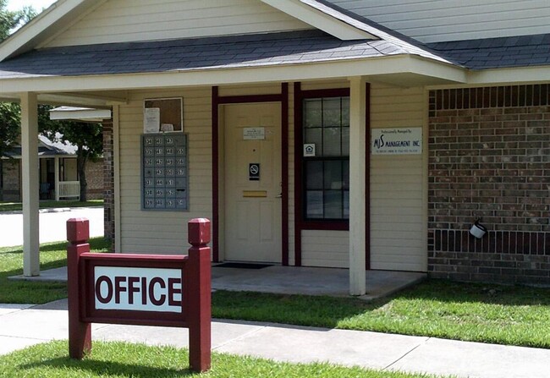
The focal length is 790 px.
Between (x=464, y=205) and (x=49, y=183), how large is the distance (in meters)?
38.5

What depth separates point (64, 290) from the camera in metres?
10.2

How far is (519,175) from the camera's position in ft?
33.6

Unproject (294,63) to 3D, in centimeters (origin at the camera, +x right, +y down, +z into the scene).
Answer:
(21, -141, 890)

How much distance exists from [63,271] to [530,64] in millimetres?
7252

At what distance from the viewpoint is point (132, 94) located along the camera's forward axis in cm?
1290

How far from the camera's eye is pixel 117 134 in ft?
42.8

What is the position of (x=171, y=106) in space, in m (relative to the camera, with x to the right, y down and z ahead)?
(-1.65, -1.31, 12.62)

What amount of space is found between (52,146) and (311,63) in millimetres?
36887

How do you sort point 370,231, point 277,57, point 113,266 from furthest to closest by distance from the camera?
point 370,231 → point 277,57 → point 113,266

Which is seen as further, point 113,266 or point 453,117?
point 453,117

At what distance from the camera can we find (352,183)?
9.21 metres

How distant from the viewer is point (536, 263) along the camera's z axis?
10.2 m

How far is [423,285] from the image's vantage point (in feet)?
33.6

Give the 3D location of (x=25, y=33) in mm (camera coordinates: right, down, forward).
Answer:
(-3660, -2287, 11625)

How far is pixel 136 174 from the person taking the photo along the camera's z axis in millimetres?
12977

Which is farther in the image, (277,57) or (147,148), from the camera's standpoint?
(147,148)

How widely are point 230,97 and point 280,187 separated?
1.60m

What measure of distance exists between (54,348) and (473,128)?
6.13 metres

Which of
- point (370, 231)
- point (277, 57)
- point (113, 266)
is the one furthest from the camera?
point (370, 231)

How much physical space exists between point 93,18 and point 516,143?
639 centimetres

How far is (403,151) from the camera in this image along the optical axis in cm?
1103

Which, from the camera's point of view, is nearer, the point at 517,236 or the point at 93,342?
the point at 93,342
